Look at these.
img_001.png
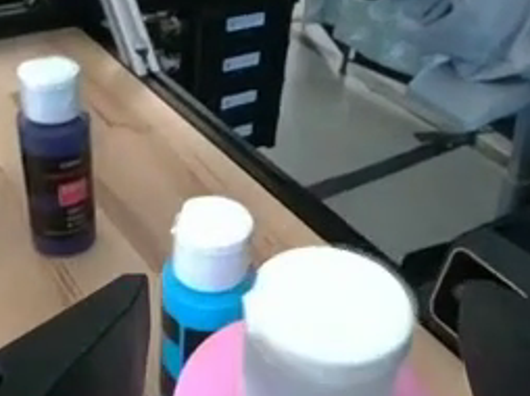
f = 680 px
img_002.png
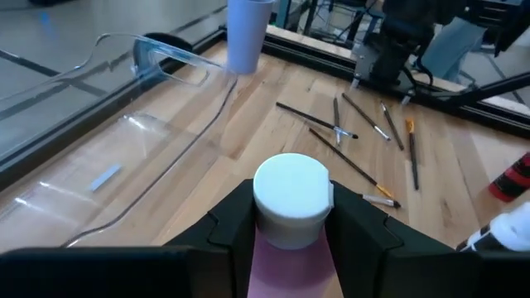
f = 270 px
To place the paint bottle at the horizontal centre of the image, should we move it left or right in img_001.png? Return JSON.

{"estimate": "right"}

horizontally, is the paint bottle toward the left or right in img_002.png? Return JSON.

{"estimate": "right"}

